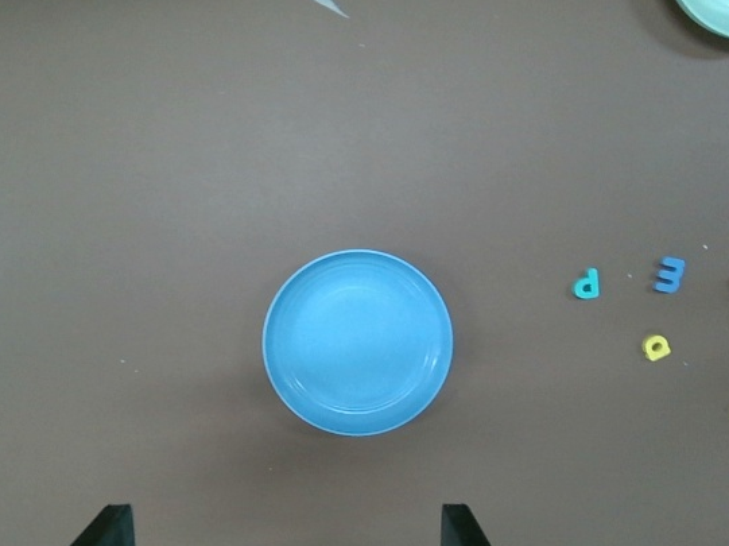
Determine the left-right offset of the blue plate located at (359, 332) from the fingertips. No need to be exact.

right: 5 centimetres

